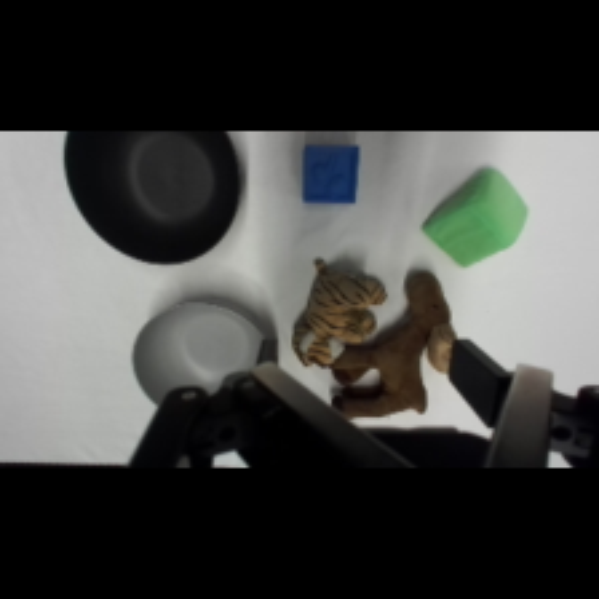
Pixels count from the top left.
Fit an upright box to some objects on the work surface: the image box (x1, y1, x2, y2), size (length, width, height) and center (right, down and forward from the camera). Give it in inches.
green block: [423, 168, 529, 267]; [4.1, 3.2, 1.9]; [8.3, -3.7, 14.9] in
tiger plush toy: [291, 259, 388, 366]; [5.0, 3.7, 1.9]; [1.9, 1.0, 16.6] in
brown stuffed animal: [332, 273, 452, 420]; [8.3, 5.0, 2.5]; [4.6, 2.7, 16.9] in

